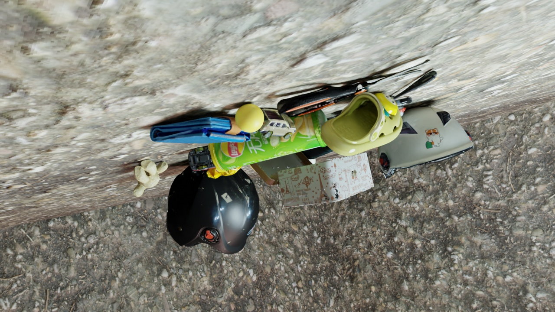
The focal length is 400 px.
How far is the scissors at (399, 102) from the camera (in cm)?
85.2
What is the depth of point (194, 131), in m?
0.573
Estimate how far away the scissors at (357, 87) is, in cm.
58.4
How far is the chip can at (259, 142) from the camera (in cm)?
73.2
